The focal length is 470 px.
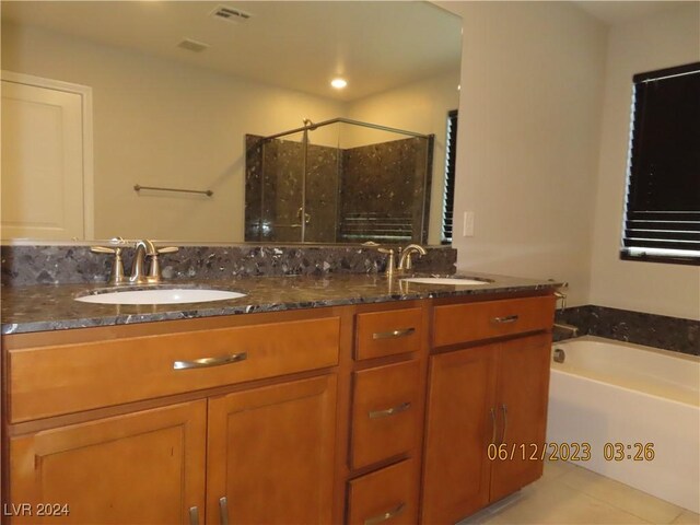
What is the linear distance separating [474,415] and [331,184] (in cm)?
103

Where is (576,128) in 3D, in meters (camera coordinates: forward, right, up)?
(2.88, 1.39, 0.82)

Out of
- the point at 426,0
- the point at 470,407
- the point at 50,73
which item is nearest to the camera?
the point at 50,73

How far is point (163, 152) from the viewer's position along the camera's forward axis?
1.51 m

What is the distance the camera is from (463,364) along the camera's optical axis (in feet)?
5.06

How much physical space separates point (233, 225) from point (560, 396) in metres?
1.79

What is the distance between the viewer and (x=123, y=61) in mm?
1424

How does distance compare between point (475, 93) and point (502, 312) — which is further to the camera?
point (475, 93)

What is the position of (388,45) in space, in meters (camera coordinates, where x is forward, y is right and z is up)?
(2.03, 0.17, 0.94)

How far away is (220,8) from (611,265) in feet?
8.88

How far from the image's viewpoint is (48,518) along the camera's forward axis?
0.86 m

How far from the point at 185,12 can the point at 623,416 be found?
93.5 inches

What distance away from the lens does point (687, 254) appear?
270cm

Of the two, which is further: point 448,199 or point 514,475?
point 448,199

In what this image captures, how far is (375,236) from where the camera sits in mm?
2080

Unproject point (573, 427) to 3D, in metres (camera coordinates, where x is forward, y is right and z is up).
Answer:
(2.29, 1.09, -0.80)

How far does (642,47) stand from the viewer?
2850 mm

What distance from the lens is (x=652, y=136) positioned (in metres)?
2.85

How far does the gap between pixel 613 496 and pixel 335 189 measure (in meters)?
1.76

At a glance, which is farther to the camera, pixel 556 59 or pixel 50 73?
pixel 556 59

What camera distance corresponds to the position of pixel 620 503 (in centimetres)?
196

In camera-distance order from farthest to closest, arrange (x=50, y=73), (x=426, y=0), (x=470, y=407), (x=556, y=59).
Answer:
(x=556, y=59)
(x=426, y=0)
(x=470, y=407)
(x=50, y=73)

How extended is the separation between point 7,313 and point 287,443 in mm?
661
